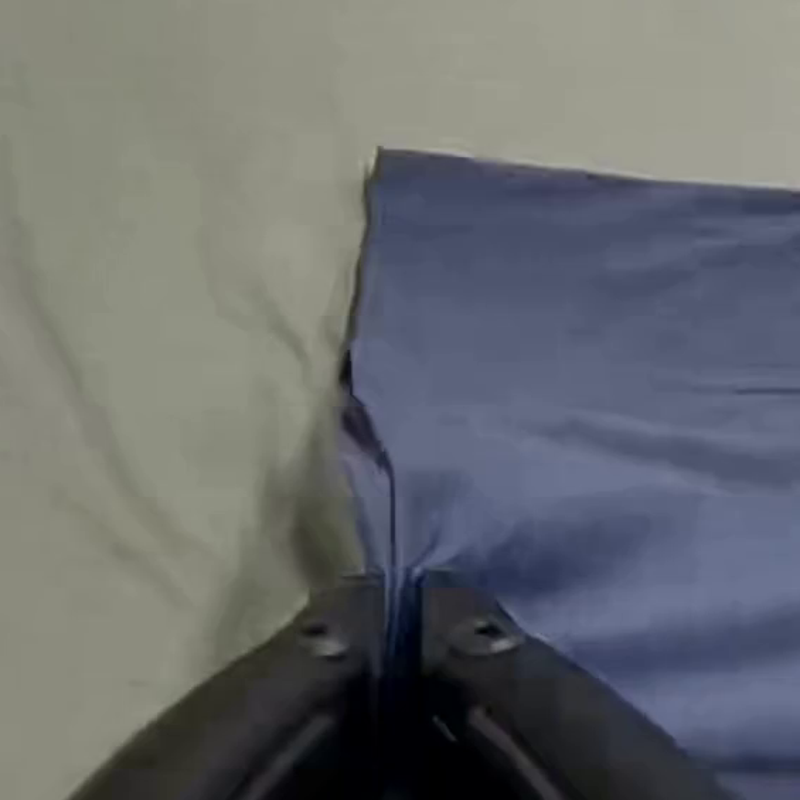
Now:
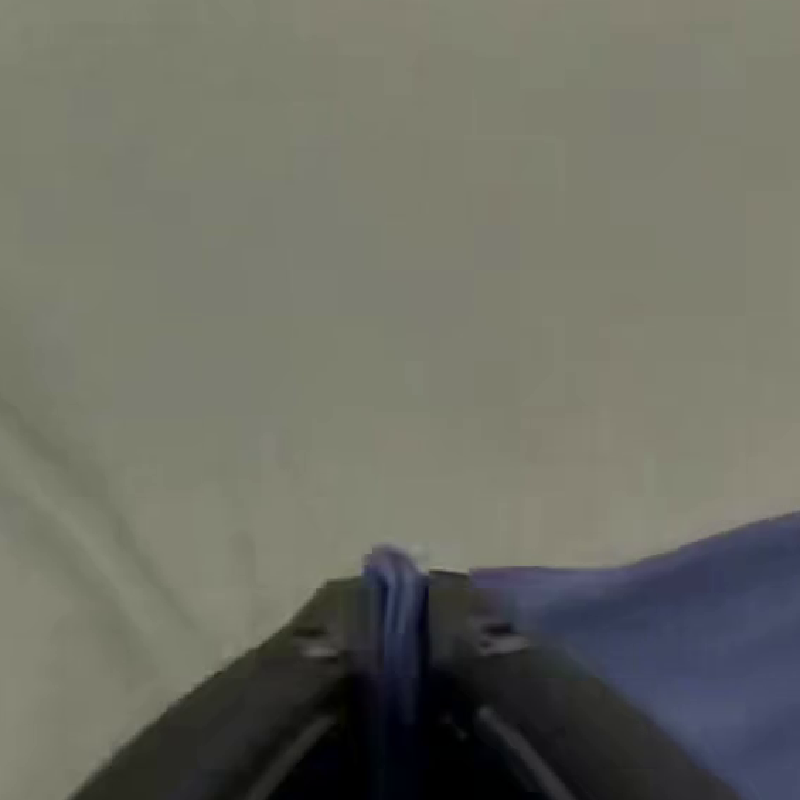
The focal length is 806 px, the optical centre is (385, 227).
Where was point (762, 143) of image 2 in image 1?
[652, 104]
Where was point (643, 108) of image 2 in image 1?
[594, 82]
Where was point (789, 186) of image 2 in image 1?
[661, 120]
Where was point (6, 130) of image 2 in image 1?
[244, 39]
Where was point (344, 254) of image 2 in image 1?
[441, 110]
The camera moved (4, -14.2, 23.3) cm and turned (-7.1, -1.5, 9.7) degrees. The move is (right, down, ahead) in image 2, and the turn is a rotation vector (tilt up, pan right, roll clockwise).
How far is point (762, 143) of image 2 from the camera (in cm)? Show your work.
Match in image 1: (652, 104)
Lens distortion: too large to triangulate
Depth by eye ≈ 24.6 cm
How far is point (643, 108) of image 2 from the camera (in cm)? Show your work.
Match in image 1: (594, 82)
Lens distortion: too large to triangulate
Depth by eye ≈ 26.5 cm
